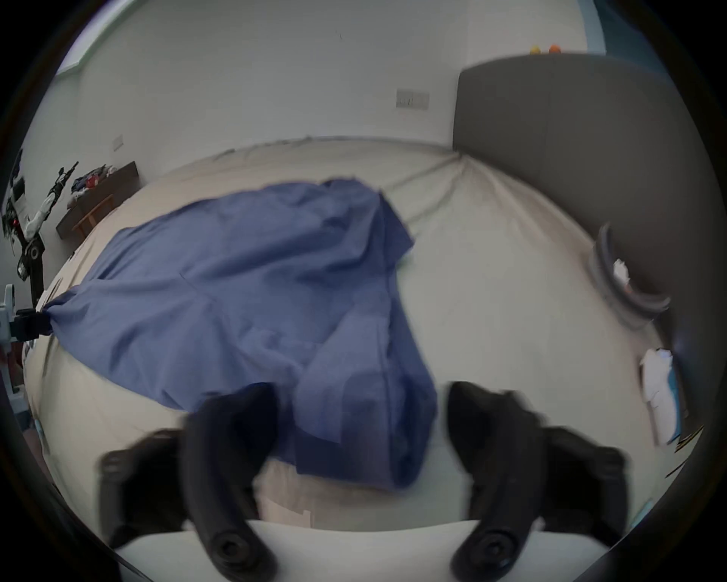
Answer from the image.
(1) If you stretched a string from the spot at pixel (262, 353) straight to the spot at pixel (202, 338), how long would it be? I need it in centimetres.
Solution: 7.4cm.
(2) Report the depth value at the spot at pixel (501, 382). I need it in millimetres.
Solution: 118mm.
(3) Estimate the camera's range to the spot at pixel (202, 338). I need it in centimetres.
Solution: 17.2cm.
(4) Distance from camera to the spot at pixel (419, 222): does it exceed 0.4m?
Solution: No.
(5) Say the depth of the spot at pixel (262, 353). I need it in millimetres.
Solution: 166mm.
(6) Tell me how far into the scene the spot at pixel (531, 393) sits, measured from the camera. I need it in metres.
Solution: 0.109m.
